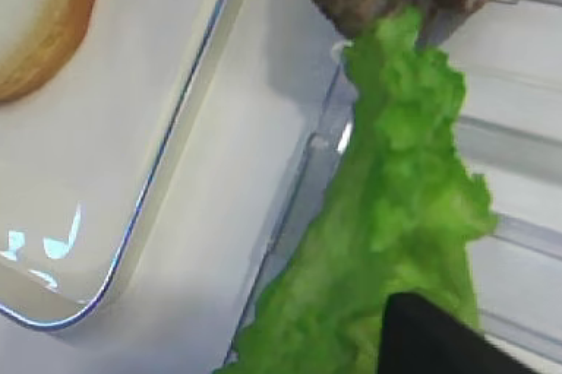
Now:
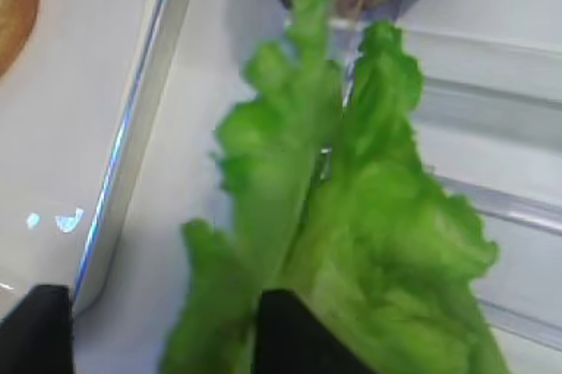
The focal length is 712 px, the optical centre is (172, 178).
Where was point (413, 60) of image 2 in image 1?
[460, 75]
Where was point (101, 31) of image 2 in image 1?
[147, 48]
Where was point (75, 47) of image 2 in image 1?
[121, 60]
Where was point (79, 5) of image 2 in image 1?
[128, 23]
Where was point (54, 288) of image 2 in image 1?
on the gripper
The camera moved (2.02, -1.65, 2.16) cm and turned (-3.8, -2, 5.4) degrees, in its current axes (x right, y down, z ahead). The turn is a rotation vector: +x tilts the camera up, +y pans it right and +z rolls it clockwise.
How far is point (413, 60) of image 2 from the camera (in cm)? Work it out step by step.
In image 1: (460, 75)
Lens distortion: small
With the camera's turn undone = (460, 75) rotated by (3.8, 2, -5.4) degrees = (480, -4)
Parallax in x = 480 - 413 = 67 px
Pixels from centre = 480 - 172 = 308 px
Depth = (focal length * move right - pixels from centre * move ahead) / parallax = (712 * 2.02 - 308 * 2.16) / 67 = (1438.24 - 665.28) / 67 = 772.96 / 67 = 11.5 cm
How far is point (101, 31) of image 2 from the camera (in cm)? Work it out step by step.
In image 1: (147, 48)
Lens distortion: small
With the camera's turn undone = (147, 48) rotated by (3.8, 2, -5.4) degrees = (157, 1)
Parallax in x = 157 - 101 = 56 px
Pixels from centre = 157 - 172 = -15 px
Depth = (focal length * move right - pixels from centre * move ahead) / parallax = (712 * 2.02 - (-15) * 2.16) / 56 = (1438.24 - (-32.4)) / 56 = 1470.64 / 56 = 26.3 cm
